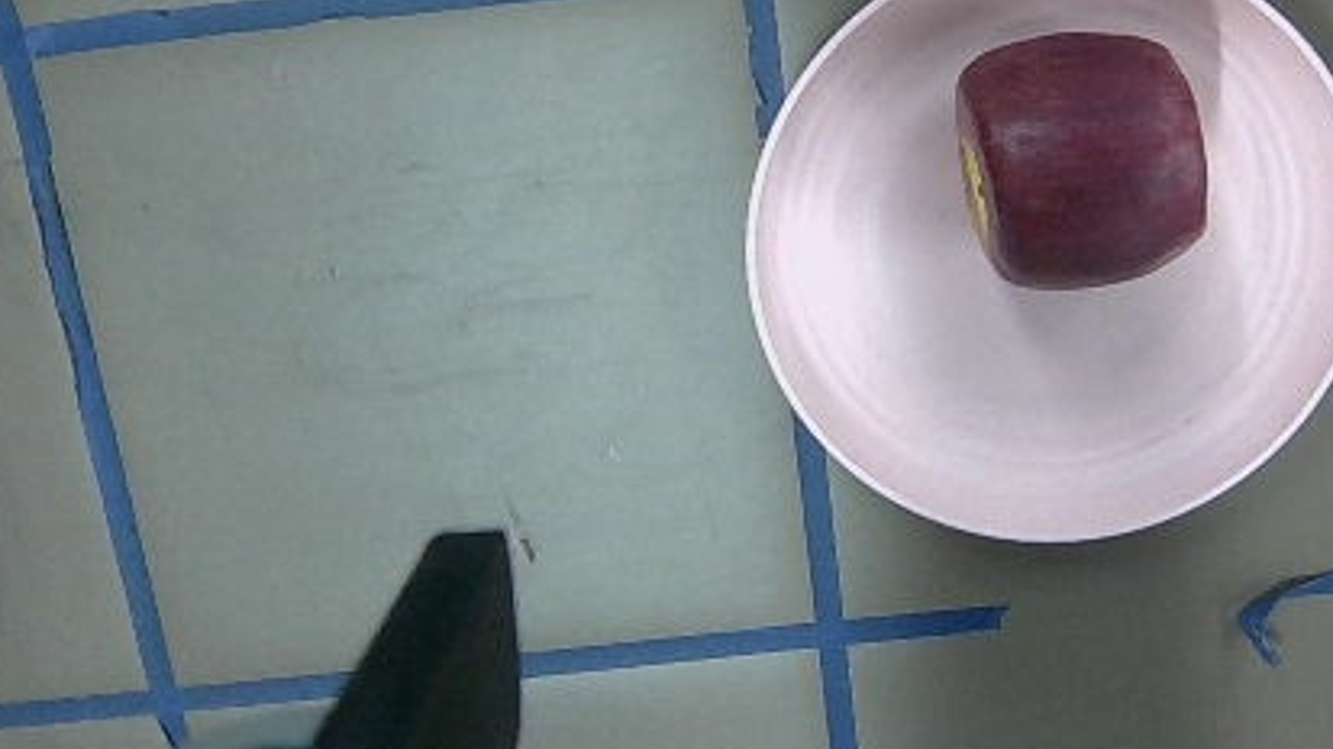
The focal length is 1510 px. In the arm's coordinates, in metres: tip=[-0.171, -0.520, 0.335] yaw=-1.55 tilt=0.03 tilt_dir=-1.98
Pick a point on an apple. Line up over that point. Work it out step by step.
Apple: pixel (1082, 163)
Spot straight below the gripper: (883, 94)
Offset right in the image ≈ 0.054 m
Offset up in the image ≈ -0.010 m
Image right, in the arm's axes = (cos(yaw), sin(yaw)) = (cos(-1.55), sin(-1.55)) = (0.021, -1.000)
Image up, in the arm's axes = (-sin(yaw), cos(yaw)) = (1.000, 0.021)
Move = offset right * image right + offset up * image up = 0.054 * (0.021, -1.000) + (-0.010) * (1.000, 0.021) = (-0.009, -0.054) m
Goal = tip + move = (-0.171, -0.520) + (-0.009, -0.054) = (-0.180, -0.574) m
Length of the move = sqrt((-0.009)^2 + (-0.054)^2) = 0.055 m
Lined up before the move (within 0.02 m)? 0.055 >= 0.02, so no
